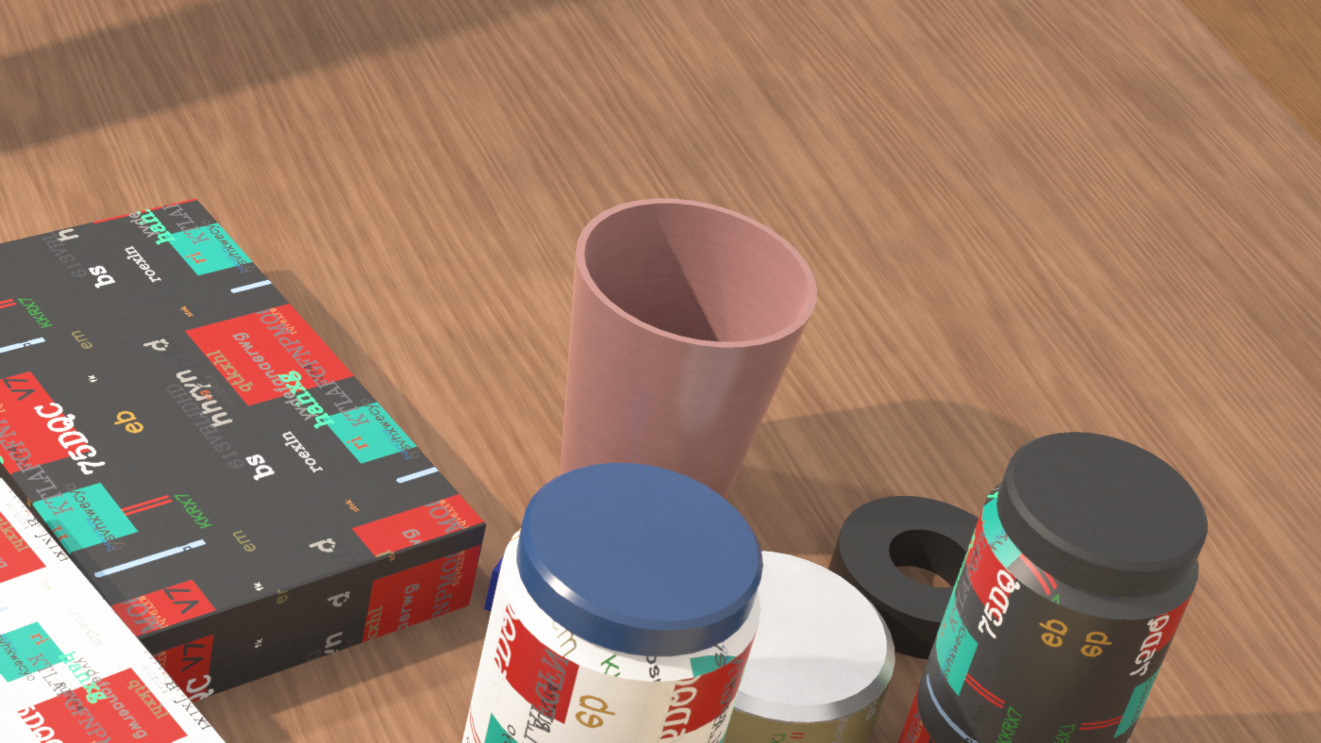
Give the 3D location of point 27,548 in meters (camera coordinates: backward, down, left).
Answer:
(-0.871, 0.056, 0.202)

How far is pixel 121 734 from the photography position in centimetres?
81.7

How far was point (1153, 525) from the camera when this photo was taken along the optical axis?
864 mm

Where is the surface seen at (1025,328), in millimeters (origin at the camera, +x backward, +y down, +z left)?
(-1189, -19, -159)

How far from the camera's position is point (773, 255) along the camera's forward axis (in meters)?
1.011

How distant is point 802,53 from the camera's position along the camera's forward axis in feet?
4.382

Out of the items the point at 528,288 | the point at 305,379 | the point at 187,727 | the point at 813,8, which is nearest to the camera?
the point at 187,727

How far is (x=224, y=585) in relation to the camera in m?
0.905

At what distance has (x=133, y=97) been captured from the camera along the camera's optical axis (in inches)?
46.88

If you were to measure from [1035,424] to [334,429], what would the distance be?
0.314m

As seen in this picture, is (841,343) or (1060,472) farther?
(841,343)

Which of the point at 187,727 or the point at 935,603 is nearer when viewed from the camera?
the point at 187,727

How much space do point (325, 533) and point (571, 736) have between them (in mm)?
149

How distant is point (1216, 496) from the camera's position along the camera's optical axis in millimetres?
1121

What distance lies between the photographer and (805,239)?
1208 mm

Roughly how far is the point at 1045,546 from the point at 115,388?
34.0 centimetres

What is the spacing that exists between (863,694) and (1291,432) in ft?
1.040
